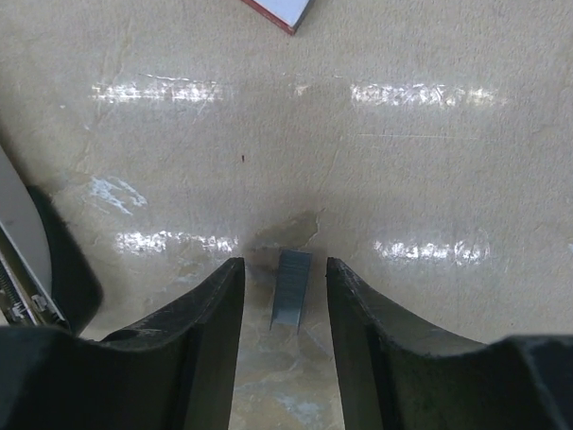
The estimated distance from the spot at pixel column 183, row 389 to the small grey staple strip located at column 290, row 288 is 9 centimetres.
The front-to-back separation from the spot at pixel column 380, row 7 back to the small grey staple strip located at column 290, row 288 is 2 centimetres.
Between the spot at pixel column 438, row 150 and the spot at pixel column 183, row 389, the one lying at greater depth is the spot at pixel column 438, row 150.
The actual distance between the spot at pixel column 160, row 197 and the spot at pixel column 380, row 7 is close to 11 centimetres.
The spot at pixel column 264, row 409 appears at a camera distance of 18 centimetres.
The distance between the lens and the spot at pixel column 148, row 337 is 7 centimetres.
